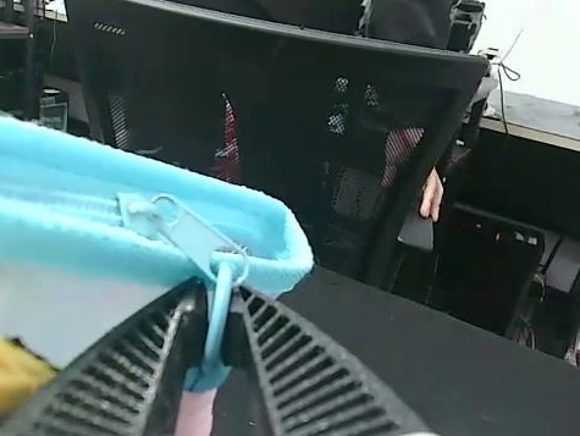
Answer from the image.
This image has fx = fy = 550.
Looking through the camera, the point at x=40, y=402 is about 8.8 centimetres away.
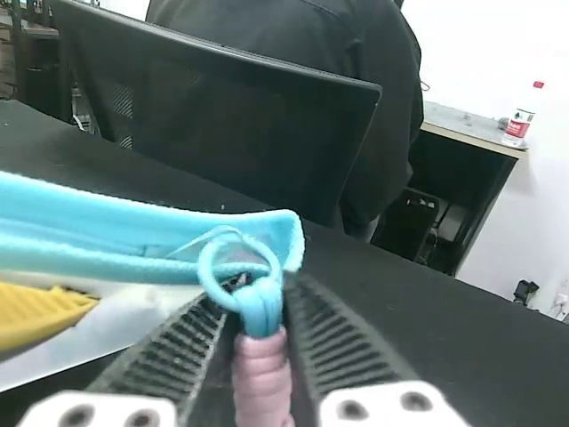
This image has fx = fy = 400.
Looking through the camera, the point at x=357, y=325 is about 9.8 centimetres away.
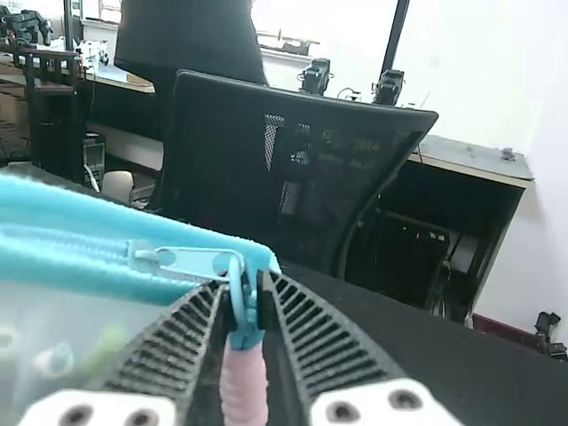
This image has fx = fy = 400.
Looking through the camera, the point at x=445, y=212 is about 140.9 centimetres away.
